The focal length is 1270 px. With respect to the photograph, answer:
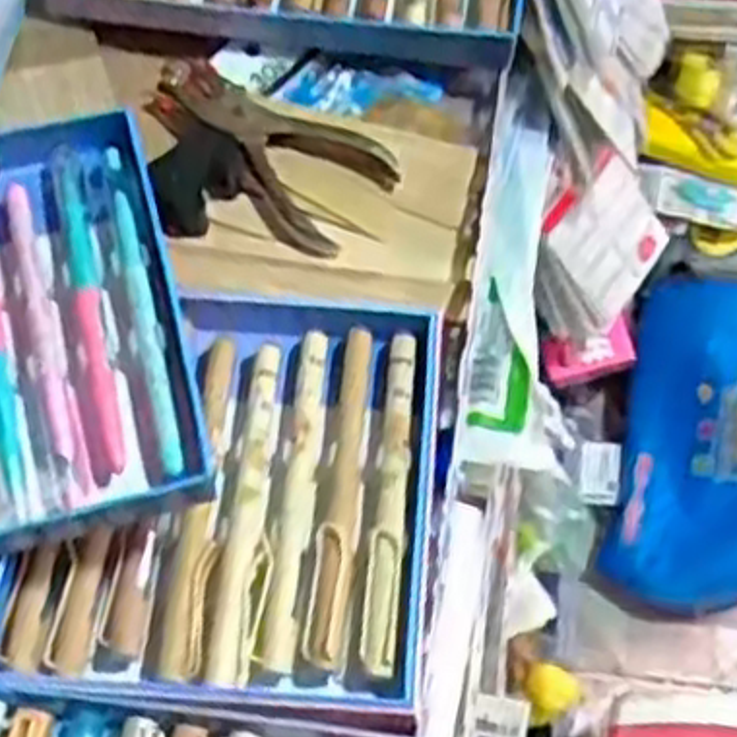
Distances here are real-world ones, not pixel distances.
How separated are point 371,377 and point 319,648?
0.117 meters

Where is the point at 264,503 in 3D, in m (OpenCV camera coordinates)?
(-0.041, 0.052, 0.496)

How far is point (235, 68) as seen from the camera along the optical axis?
632 mm

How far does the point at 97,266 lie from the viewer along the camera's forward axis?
1.575 feet

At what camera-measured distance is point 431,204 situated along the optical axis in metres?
0.603

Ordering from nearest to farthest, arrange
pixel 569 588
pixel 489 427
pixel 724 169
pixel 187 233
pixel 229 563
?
pixel 229 563 < pixel 187 233 < pixel 489 427 < pixel 569 588 < pixel 724 169

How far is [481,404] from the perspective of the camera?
29.94 inches

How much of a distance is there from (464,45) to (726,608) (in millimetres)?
837

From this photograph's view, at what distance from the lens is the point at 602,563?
4.231 ft

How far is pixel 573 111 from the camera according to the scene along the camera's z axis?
0.867m

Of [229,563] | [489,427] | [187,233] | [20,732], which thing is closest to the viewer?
[20,732]

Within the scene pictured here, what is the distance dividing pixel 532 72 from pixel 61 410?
0.472 metres

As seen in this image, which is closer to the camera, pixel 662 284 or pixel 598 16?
pixel 598 16

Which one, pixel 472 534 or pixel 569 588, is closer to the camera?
pixel 472 534

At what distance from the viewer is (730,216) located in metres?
1.363

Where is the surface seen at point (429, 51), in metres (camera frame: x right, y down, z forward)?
(0.030, -0.156, 0.619)

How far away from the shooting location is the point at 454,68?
24.84 inches

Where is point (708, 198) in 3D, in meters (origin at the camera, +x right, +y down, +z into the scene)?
(0.365, -0.182, 1.358)

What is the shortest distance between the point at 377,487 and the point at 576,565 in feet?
2.658

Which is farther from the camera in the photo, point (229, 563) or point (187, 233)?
point (187, 233)

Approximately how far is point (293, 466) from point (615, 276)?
1.966ft

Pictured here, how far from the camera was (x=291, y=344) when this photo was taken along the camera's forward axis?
535 millimetres

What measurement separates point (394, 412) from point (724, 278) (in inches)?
37.89
